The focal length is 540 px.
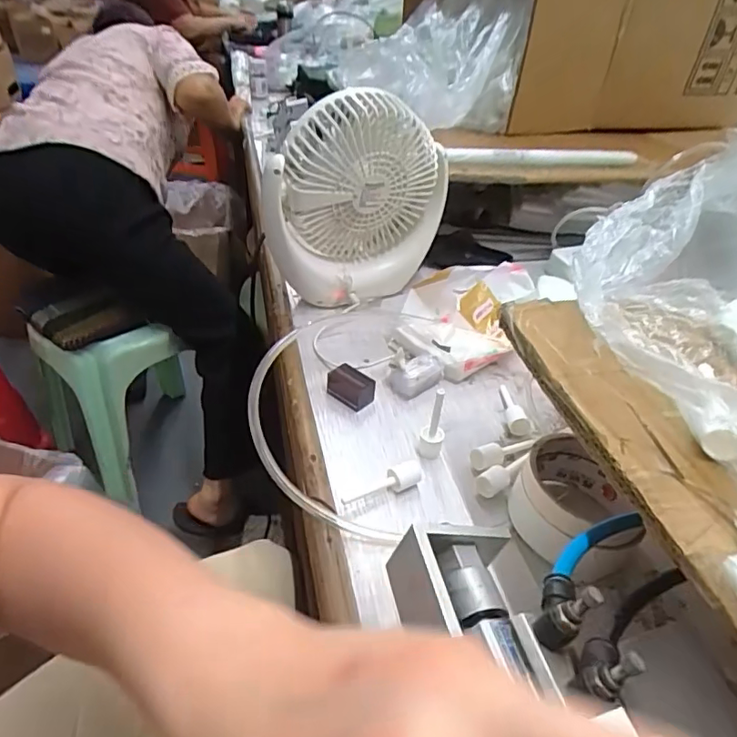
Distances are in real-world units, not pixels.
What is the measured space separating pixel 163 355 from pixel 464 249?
642 mm

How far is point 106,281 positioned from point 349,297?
0.703 m

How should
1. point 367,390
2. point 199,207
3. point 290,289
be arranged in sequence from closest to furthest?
point 367,390
point 290,289
point 199,207

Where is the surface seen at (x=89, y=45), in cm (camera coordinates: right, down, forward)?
(-54.1, -62.7, 105.6)

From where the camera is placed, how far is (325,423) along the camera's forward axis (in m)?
0.471

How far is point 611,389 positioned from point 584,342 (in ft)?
0.145

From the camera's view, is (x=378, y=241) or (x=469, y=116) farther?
(x=469, y=116)

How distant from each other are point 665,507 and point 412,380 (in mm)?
274

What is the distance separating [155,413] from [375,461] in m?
1.265

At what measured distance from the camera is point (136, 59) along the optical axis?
1.028m

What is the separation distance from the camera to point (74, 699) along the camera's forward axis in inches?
13.35

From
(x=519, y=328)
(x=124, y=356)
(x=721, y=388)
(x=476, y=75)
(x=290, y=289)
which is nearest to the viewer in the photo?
(x=721, y=388)

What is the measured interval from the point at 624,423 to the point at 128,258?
3.276 feet

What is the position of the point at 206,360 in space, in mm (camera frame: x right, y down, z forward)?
(-316, -15, 1060)

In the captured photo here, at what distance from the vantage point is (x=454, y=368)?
1.680 ft

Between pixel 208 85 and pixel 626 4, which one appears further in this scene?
pixel 208 85

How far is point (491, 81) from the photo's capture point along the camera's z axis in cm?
74.7

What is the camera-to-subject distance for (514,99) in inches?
29.54

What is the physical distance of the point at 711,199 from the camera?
435 millimetres

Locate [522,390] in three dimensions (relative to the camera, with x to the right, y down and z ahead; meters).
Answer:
(0.147, 0.021, 0.520)

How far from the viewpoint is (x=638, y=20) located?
30.04 inches

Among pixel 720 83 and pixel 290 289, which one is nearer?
pixel 290 289

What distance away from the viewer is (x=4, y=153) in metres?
0.937
